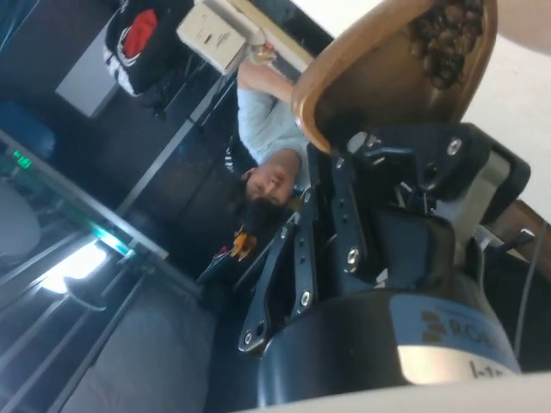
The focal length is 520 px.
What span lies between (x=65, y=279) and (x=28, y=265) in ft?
0.832

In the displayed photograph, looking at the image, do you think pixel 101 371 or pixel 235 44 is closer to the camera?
pixel 235 44

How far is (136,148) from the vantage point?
473.8cm

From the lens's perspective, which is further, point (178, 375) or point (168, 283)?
point (168, 283)

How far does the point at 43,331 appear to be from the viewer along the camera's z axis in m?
3.233

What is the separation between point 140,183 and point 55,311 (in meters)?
1.658

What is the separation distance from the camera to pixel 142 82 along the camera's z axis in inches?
100.40

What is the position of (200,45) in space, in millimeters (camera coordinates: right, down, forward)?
(-187, -412, 1269)

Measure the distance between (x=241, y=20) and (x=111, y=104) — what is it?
358.2 centimetres

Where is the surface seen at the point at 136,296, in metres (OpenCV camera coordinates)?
(-1.190, 0.680, 4.428)

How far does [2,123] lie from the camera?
168.25 inches

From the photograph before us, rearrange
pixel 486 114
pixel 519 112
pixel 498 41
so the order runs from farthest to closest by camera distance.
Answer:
pixel 486 114 > pixel 519 112 > pixel 498 41

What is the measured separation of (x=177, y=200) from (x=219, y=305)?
1.171 metres

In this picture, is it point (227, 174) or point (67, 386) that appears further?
point (227, 174)

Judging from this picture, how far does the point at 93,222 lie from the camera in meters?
4.532

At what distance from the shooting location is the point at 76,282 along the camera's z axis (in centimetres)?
372.0

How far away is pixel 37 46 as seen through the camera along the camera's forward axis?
427.5cm

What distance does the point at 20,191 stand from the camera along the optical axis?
14.183 feet

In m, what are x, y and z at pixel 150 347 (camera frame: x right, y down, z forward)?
(-0.943, 0.974, 3.895)

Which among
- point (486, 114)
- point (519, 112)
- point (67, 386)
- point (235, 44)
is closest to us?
point (519, 112)

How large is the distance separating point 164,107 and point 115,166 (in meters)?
0.957

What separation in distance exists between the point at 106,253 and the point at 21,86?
1.548 meters

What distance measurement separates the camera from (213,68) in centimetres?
449.1
